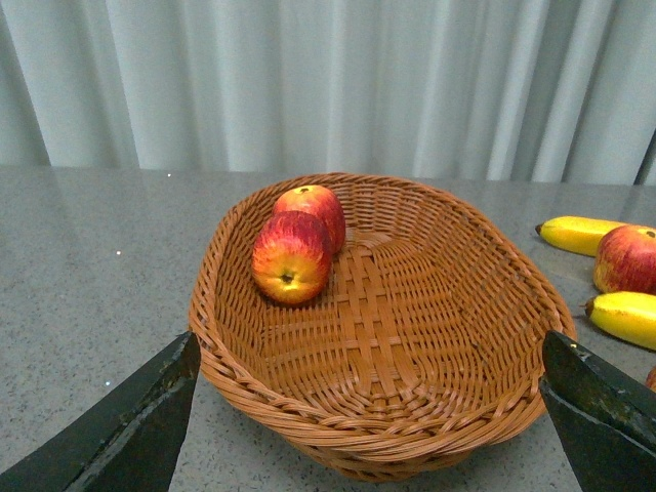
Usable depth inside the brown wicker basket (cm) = 6
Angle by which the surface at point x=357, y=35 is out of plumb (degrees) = 3
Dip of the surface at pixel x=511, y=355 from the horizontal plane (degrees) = 59
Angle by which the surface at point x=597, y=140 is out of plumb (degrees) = 2
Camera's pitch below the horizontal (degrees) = 28
